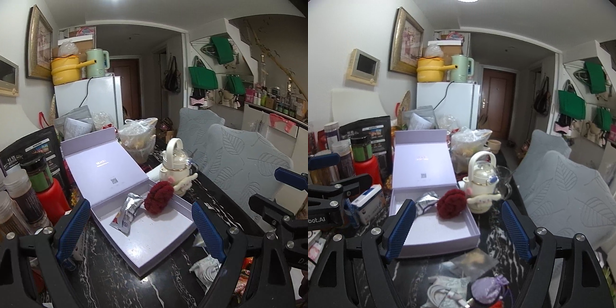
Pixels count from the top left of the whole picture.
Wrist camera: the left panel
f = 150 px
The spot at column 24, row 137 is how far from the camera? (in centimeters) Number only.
28.5
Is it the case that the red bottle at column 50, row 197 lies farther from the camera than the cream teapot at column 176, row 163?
no
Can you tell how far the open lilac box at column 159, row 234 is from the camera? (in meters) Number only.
0.345
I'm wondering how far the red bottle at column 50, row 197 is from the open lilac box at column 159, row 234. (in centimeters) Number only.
29.5
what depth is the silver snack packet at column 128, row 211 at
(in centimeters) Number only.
37.0
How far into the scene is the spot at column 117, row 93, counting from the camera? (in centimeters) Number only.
102.1
